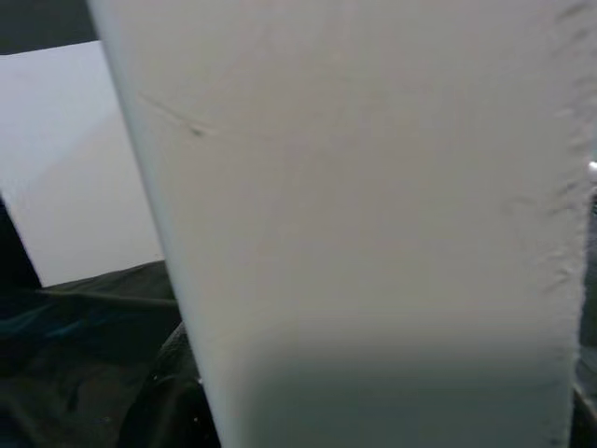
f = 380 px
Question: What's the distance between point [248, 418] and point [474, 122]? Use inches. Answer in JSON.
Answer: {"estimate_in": 2.2}

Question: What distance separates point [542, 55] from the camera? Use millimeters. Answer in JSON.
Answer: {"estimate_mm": 44}

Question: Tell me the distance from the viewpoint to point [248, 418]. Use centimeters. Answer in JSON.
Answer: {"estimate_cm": 6.1}

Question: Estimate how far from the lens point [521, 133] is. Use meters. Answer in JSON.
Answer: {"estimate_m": 0.047}

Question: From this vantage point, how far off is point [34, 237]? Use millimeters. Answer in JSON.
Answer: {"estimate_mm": 593}

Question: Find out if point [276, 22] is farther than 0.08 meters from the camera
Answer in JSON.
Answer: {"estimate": false}

